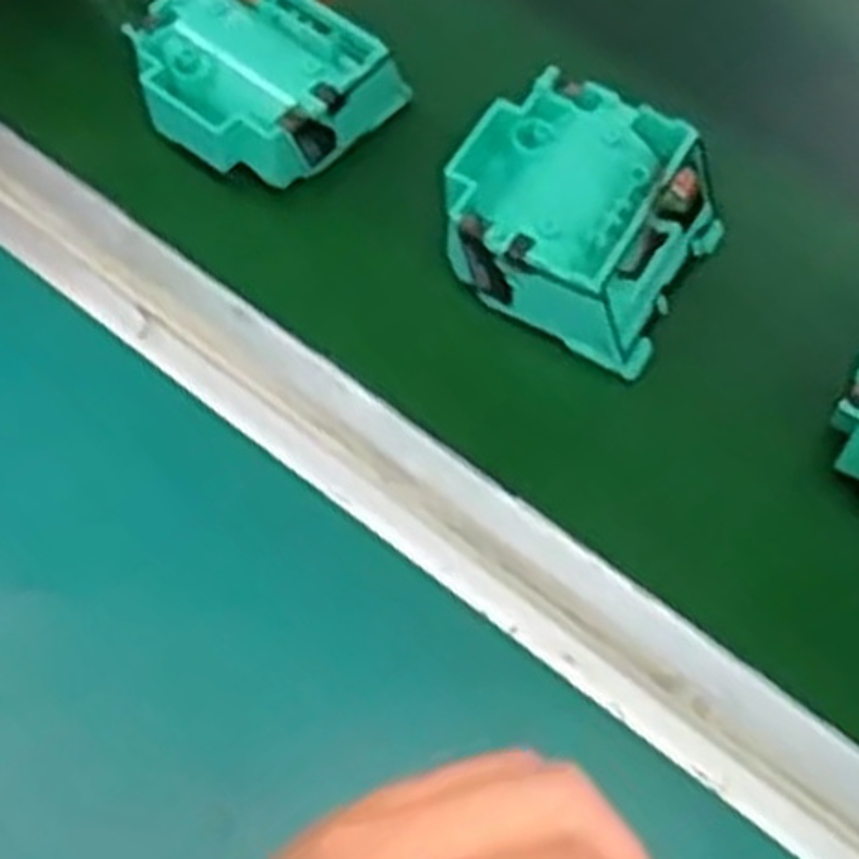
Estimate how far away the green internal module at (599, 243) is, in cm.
47.1
